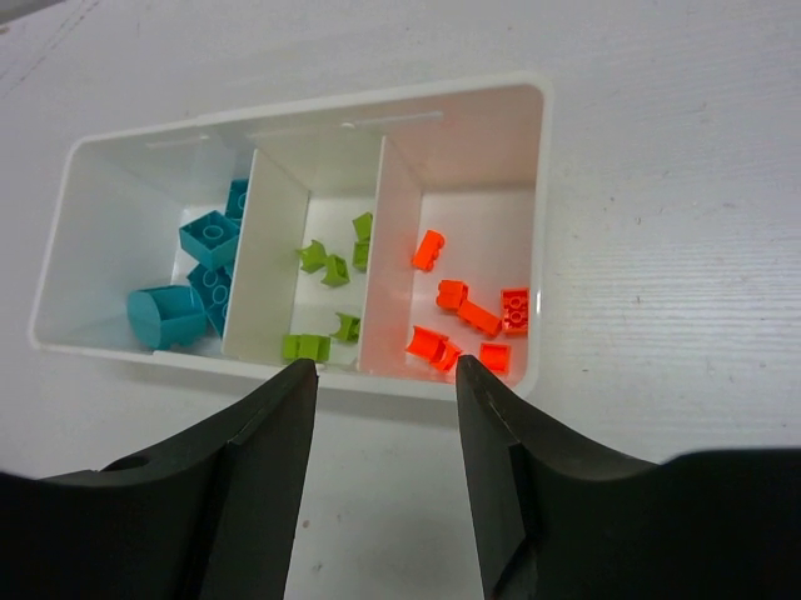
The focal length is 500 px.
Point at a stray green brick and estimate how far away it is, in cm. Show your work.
Location: (334, 278)
Edge pixels: (334, 287), (339, 256)
Size in pixels = sqrt((339 - 334)^2 + (287 - 256)^2) = 31 px
Real size: about 2.0 cm
Depth = focal length * real size / size in pixels = 500 * 2.0 / 31 = 32.3 cm
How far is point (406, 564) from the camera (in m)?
0.28
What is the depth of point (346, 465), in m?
0.31
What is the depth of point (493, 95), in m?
0.22
